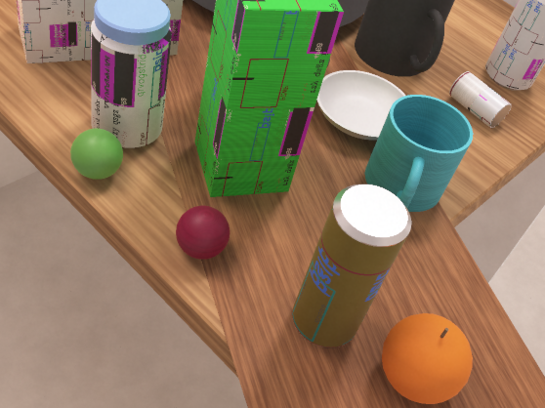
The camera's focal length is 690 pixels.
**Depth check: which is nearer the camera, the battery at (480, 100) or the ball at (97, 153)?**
the ball

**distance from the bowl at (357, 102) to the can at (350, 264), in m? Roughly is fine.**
0.32 meters

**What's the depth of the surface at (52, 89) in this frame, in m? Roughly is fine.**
0.66 meters

